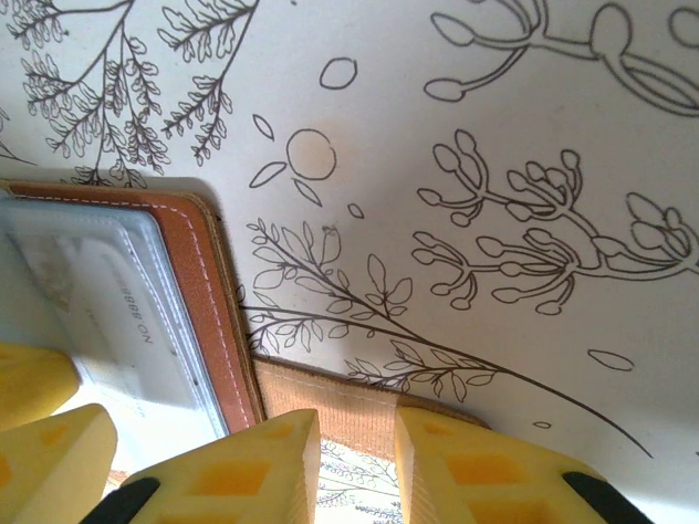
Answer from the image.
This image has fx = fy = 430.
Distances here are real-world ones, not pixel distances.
The straight-line distance between the spot at pixel (269, 220) and the spot at pixel (528, 471) is 0.06 metres.
The camera's distance to the spot at pixel (377, 144) comes out to 0.07 metres.
The spot at pixel (377, 144) and the spot at pixel (216, 328) sit about 0.06 metres from each other.
